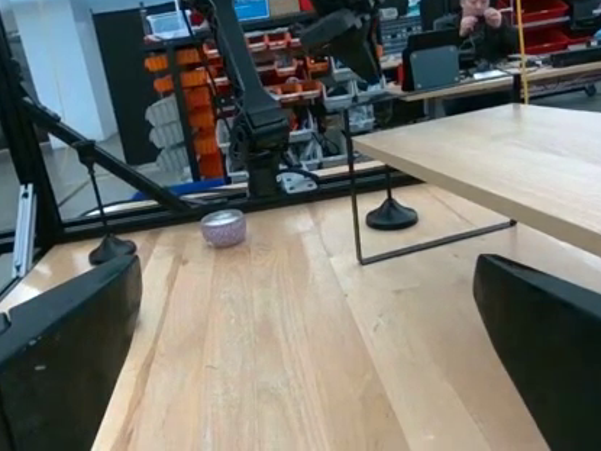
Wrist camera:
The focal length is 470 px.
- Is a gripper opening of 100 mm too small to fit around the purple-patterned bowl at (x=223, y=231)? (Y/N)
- N
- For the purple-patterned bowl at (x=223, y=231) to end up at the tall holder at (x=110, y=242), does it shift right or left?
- Left
